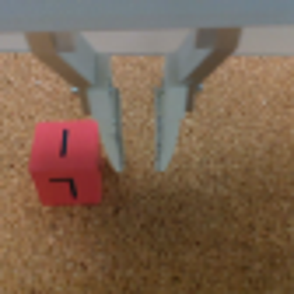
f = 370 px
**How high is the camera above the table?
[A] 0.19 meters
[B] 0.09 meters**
A

